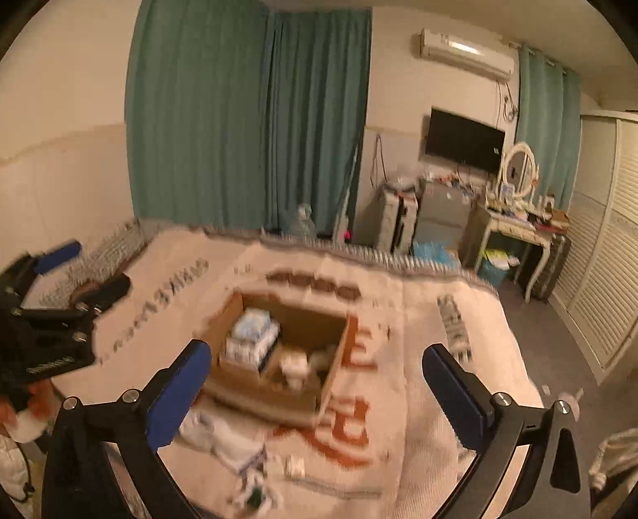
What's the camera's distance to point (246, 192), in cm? 210.8 centimeters
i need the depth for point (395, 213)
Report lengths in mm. 1849 millimeters
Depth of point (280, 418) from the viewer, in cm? 33.1 centimeters
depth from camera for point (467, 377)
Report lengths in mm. 77 millimeters
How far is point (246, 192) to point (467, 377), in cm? 223.5 centimeters
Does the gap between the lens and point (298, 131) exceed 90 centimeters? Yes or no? yes
